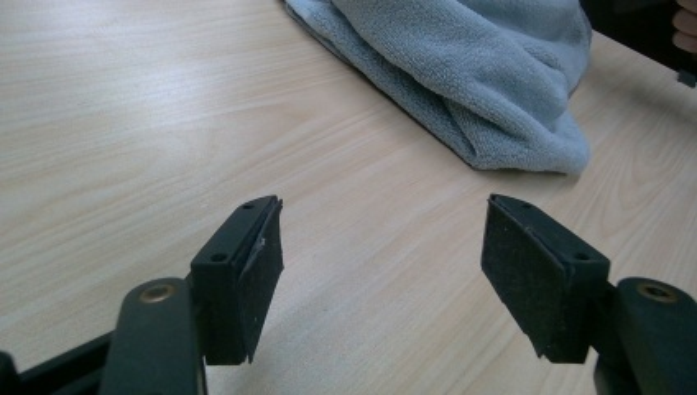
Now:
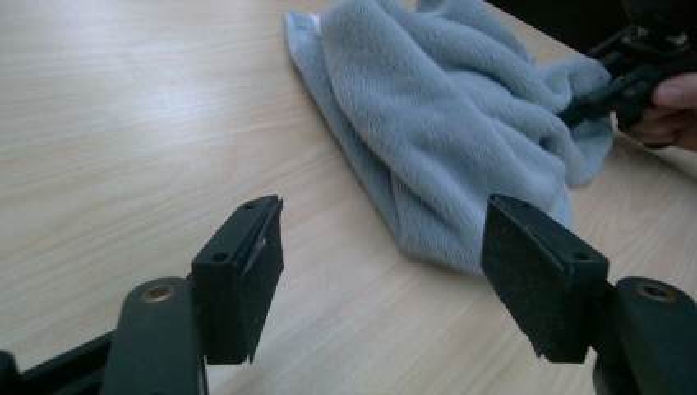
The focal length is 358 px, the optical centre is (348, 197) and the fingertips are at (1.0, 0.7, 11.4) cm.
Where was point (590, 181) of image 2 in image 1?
[591, 156]
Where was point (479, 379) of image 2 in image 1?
[474, 363]
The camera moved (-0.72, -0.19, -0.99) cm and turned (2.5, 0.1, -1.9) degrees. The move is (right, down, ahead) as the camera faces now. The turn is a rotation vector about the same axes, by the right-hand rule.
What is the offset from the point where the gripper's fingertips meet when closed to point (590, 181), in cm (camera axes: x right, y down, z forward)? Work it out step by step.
Match in image 1: (591, 156)
Lens distortion: small
Corrected for the turn = (591, 156) rotated by (-2.5, -0.1, 1.9) degrees = (590, 180)
Shift in y = 180 - 181 = -1 px, too small to triangulate
Depth: about 29.5 cm
Right of the camera: about 20.2 cm
Down from the camera: about -1.3 cm
From the fingertips = (right, down, depth) - fingertips = (20.2, -1.3, 29.5) - (1.0, 0.7, 11.4) = (19.2, -2.0, 18.1) cm
Is that point where the fingertips would close? no
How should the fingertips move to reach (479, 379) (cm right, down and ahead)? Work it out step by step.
Match in image 1: (474, 363)
Lens distortion: small
Corrected for the turn = (474, 363) rotated by (-2.5, -0.1, 1.9) degrees = (470, 386)
Shift in x = 470 - 479 = -9 px, too small to triangulate
Depth: about 15.7 cm
Right of the camera = (x - centre x) * depth / focal length = (479 - 348) * 15.7 / 358 = 5.7 cm
Down from the camera = (y - centre y) * depth / focal length = (379 - 197) * 15.7 / 358 = 8.0 cm
From the fingertips = (right, down, depth) - fingertips = (5.7, 8.0, 15.7) - (1.0, 0.7, 11.4) = (4.7, 7.3, 4.3) cm
Is that point where the fingertips would close? no
